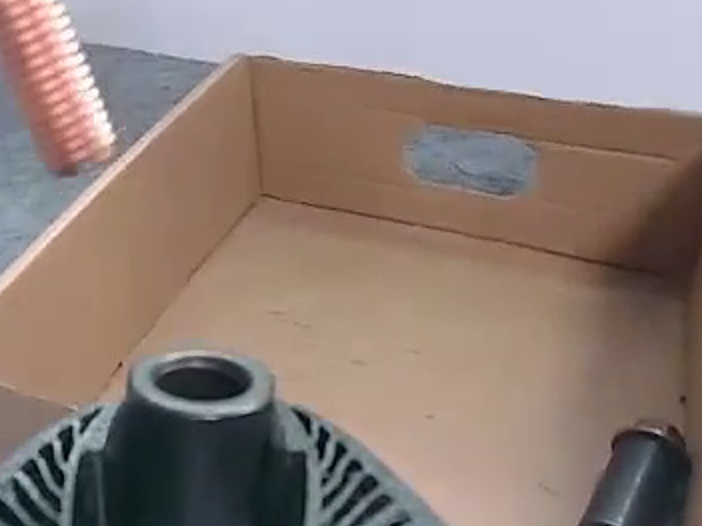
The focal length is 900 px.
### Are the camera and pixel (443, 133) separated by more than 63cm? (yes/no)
No

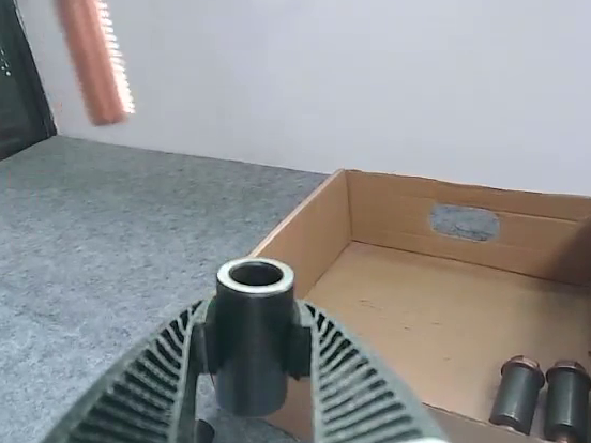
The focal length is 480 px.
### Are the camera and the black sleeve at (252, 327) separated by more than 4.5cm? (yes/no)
Yes

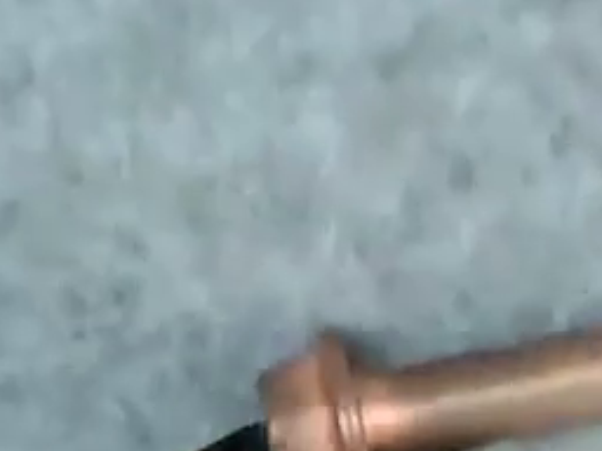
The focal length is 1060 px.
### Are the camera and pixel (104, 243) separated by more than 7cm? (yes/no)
Yes

